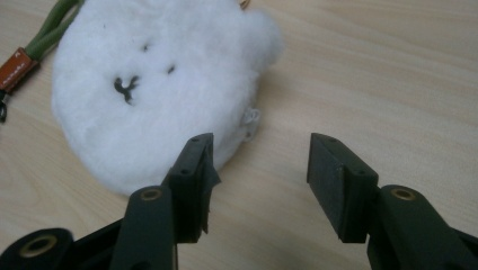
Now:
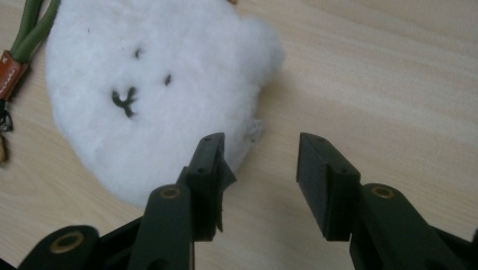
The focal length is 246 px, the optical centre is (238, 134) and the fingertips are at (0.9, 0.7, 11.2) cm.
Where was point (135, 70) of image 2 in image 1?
[142, 60]
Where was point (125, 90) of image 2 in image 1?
[128, 78]
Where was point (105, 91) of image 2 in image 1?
[109, 76]
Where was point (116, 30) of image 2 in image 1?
[130, 26]
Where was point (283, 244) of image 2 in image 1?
[275, 246]
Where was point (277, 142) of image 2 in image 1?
[274, 138]
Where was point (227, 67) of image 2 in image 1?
[230, 54]
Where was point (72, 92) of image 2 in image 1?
[76, 77]
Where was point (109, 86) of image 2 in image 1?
[114, 71]
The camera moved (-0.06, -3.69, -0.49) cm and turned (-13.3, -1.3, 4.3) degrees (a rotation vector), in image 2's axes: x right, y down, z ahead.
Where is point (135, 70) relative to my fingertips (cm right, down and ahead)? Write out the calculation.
Match in image 1: (142, 60)
Lens distortion: small
Corrected for the turn = (142, 60) rotated by (13.3, 1.3, -4.3) degrees = (131, 1)
Parallax in y = 1 - 70 = -69 px
Pixels from centre = 1 - 134 = -133 px
Depth = (focal length × move down - pixels from centre × move ahead) / parallax = (246 × (-3.69) - (-133) × (-0.49)) / (-69) = (-907.74 - 65.17) / (-69) = -972.91 / (-69) = 14.1 cm
Right of the camera = (x - centre x) × depth / focal length = (135 - 238) × 14.1 / 246 = -5.9 cm
Down from the camera = (y - centre y) × depth / focal length = (70 - 134) × 14.1 / 246 = -3.7 cm
From the fingertips = (right, down, depth) - fingertips = (-5.9, -3.7, 14.1) - (0.9, 0.7, 11.2) = (-6.8, -4.4, 2.9) cm
Between the fingers? no
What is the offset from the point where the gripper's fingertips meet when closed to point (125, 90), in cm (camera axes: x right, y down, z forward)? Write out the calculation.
Match in image 1: (128, 78)
Lens distortion: small
Corrected for the turn = (128, 78) rotated by (13.3, 1.3, -4.3) degrees = (120, 24)
Parallax in y = 24 - 90 = -66 px
Pixels from centre = 24 - 134 = -110 px
Depth = (focal length × move down - pixels from centre × move ahead) / parallax = (246 × (-3.69) - (-110) × (-0.49)) / (-66) = (-907.74 - 53.9) / (-66) = -961.64 / (-66) = 14.6 cm
Right of the camera = (x - centre x) × depth / focal length = (125 - 238) × 14.6 / 246 = -6.7 cm
Down from the camera = (y - centre y) × depth / focal length = (90 - 134) × 14.6 / 246 = -2.6 cm
From the fingertips = (right, down, depth) - fingertips = (-6.7, -2.6, 14.6) - (0.9, 0.7, 11.2) = (-7.6, -3.3, 3.4) cm
Between the fingers? no
